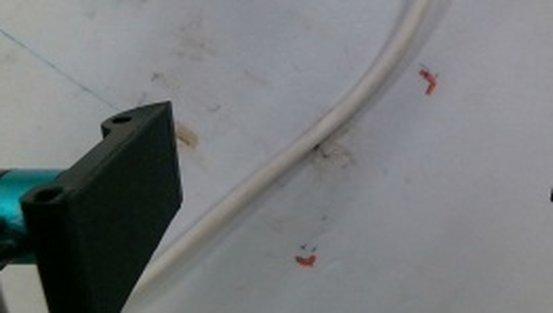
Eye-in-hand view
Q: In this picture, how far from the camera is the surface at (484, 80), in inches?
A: 7.5 in
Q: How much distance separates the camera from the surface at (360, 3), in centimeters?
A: 19.3 cm
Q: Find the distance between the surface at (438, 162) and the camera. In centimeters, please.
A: 19.7 cm
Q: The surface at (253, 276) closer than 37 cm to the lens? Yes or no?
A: yes
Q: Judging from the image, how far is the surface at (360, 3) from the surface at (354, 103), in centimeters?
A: 4.5 cm
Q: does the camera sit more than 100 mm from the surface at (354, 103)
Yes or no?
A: yes
